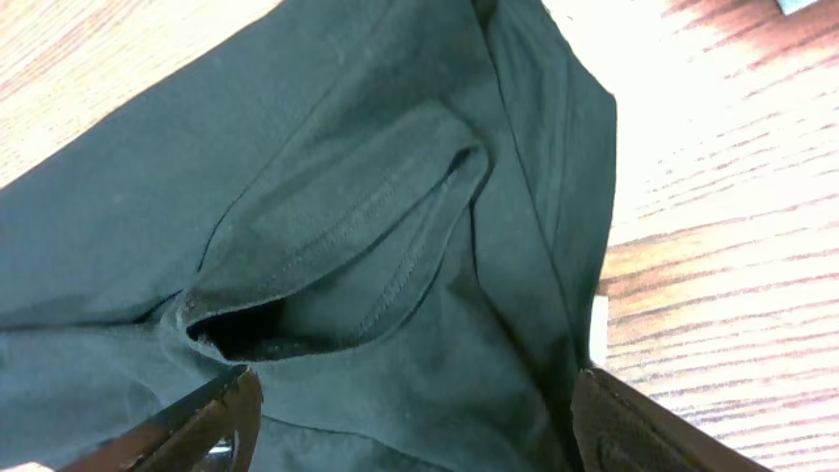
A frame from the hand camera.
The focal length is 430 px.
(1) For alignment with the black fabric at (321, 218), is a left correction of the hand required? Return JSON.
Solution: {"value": true}
